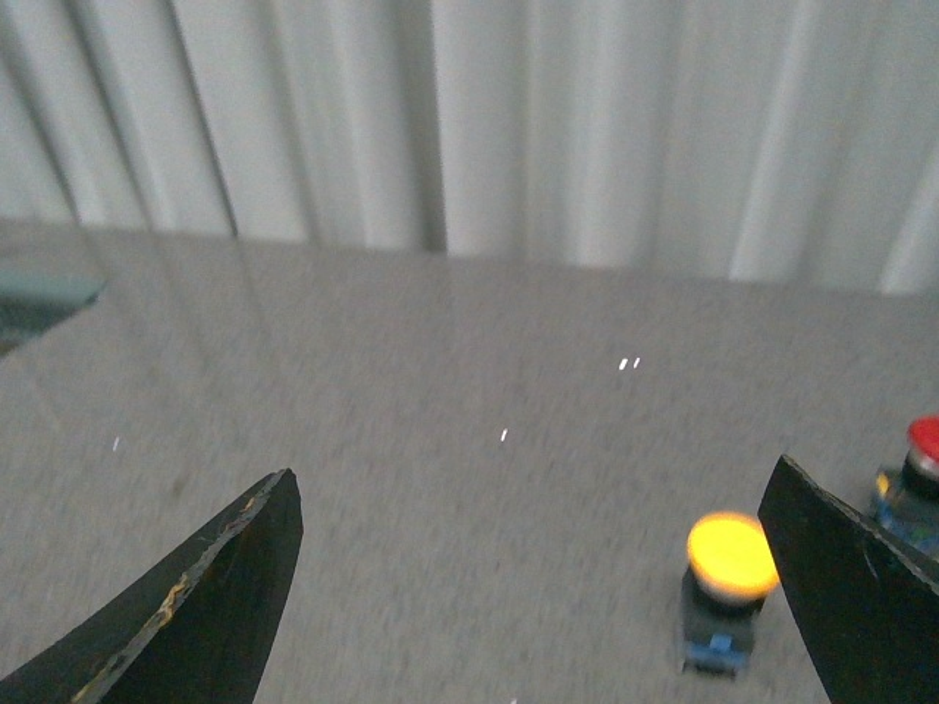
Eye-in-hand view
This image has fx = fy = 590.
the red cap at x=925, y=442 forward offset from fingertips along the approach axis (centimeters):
14.0
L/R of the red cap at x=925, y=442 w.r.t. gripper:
right
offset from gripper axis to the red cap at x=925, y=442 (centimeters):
20.7 to the right and 10.4 down
